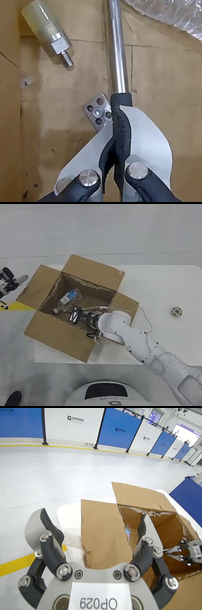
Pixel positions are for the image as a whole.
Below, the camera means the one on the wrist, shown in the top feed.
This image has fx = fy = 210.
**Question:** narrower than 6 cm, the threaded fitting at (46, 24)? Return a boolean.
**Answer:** True

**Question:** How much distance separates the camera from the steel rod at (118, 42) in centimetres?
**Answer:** 19.3 cm

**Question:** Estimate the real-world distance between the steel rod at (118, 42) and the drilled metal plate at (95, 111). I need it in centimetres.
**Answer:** 6.7 cm

